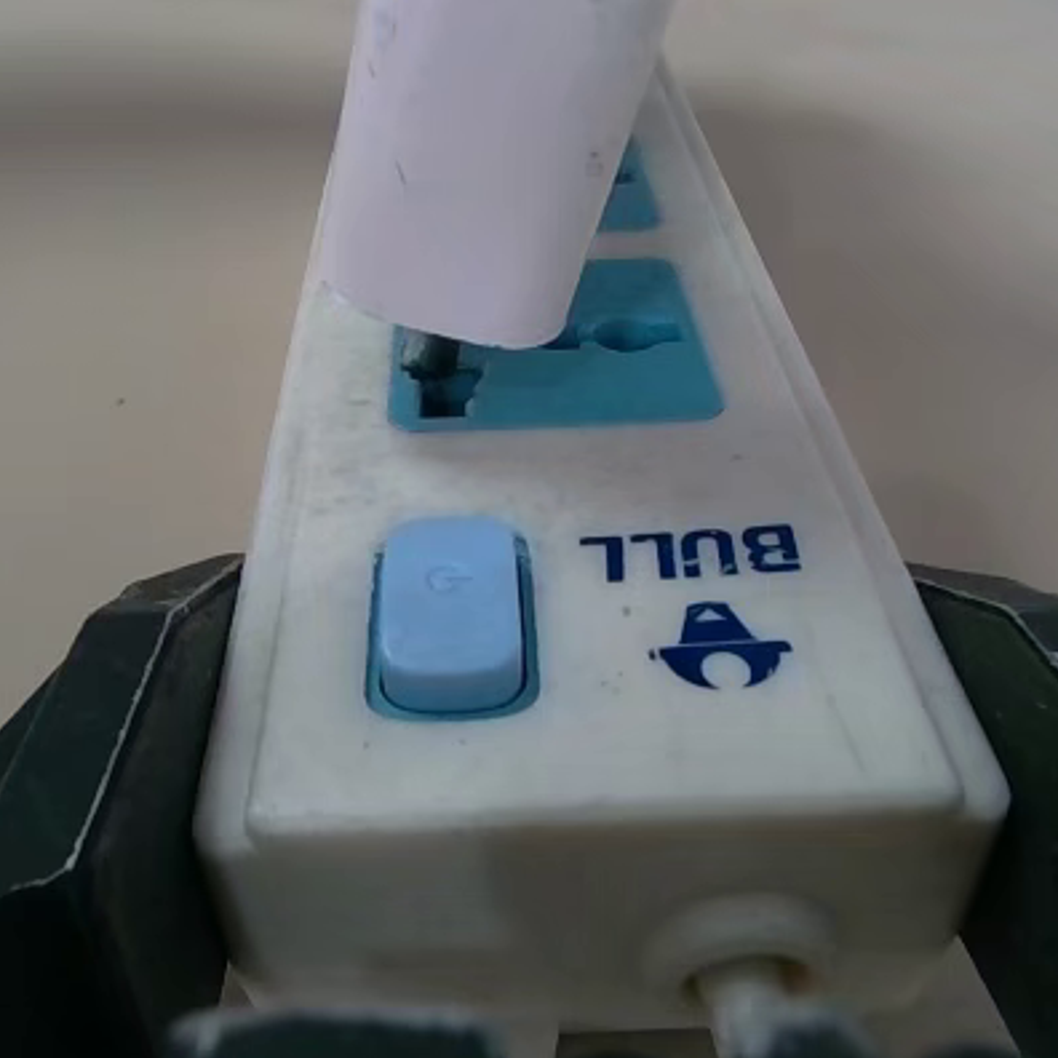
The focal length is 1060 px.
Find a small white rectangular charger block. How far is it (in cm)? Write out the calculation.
Pixel: (495, 78)
Opposite edges: (353, 55), (639, 106)
Size in the image = sqrt((639 - 353)**2 + (106 - 55)**2) = 291 px
Physical size ~ 2.2 cm
Depth = focal length * physical size / size in the image = 1060 * 2.2 / 291 = 8.0 cm
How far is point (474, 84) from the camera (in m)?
0.078
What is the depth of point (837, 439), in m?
0.094
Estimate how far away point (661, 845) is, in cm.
6.8
